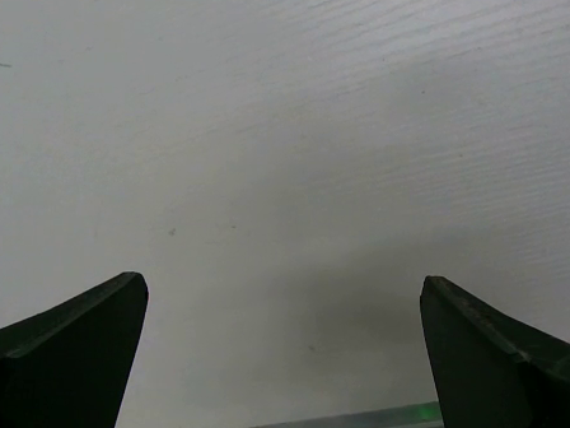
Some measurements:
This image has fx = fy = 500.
<question>Could you figure out which of the surface at [266, 296] and the surface at [536, 14] is farther away? Answer in a sentence.</question>
<answer>The surface at [266, 296] is the more distant one.</answer>
<question>Could you figure out which of the surface at [438, 194] and the surface at [168, 255] is farther away? Answer in a sentence.</question>
<answer>The surface at [168, 255] is the more distant one.</answer>
<question>So how far is the surface at [434, 229] from the surface at [266, 296], in cm? Tell me briefly.</question>
<answer>approx 9.9 cm</answer>
<question>what's the real distance the surface at [402, 185] to the surface at [168, 255]
Use cm. Tell me briefly.</question>
<answer>Straight line: 13.9 cm.</answer>
<question>How far from the camera would you say the surface at [510, 82] is, in cm? Answer in a sentence.</question>
<answer>It's roughly 22.3 cm from the lens.</answer>
<question>How far away from the viewer does the surface at [402, 185] sit, in cm? Tell me briefly.</question>
<answer>Roughly 24.7 cm from the viewpoint.</answer>
<question>Could you tell me how far apart the surface at [438, 194] and the surface at [536, 14] really are, in cm? Tell me briefly.</question>
<answer>Close to 8.9 cm.</answer>
